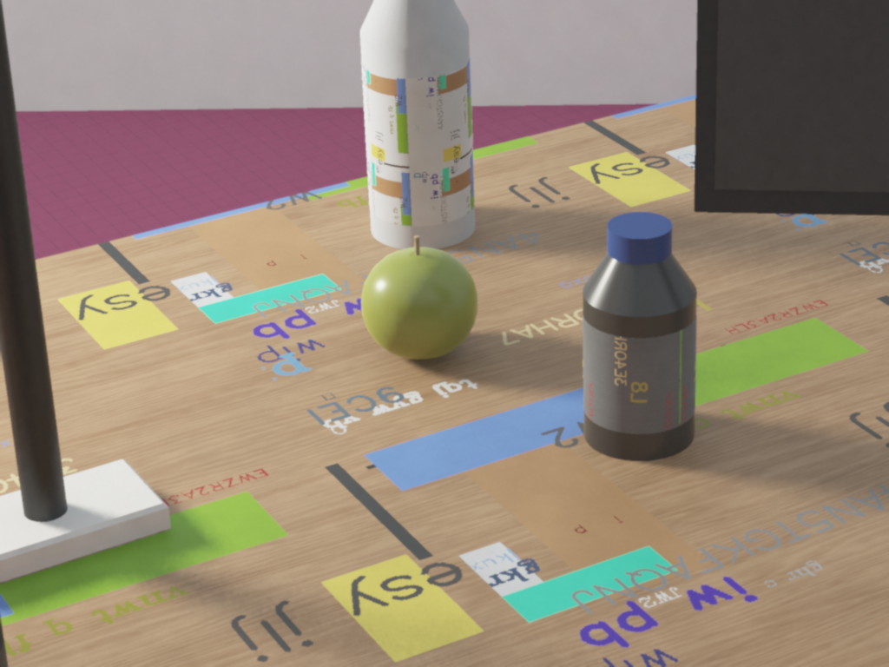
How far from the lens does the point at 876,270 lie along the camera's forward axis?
4.169 feet

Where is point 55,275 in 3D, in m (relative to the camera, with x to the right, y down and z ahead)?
(-0.219, -0.032, 1.302)

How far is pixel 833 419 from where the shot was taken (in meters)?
1.13

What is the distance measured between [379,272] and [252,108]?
97.13 inches

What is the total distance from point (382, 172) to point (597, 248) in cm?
12.9

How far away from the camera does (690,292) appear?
1077 millimetres

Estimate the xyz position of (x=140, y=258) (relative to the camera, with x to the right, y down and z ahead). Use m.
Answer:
(-0.173, -0.043, 1.318)

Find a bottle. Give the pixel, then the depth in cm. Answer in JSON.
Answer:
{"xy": [639, 344], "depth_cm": 107.0}

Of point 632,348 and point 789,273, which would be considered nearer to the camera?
point 632,348

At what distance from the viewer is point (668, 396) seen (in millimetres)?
1086

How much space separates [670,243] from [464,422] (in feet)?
0.47

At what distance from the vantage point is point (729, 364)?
1.18m

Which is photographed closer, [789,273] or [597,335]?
[597,335]

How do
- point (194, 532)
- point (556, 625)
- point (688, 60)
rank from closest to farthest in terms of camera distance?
point (556, 625) < point (194, 532) < point (688, 60)

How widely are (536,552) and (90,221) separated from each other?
90.68 inches

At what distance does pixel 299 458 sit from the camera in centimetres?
111.2

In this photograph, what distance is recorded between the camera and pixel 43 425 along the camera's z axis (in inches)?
40.18

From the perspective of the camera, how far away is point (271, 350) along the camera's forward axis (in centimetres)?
121.3
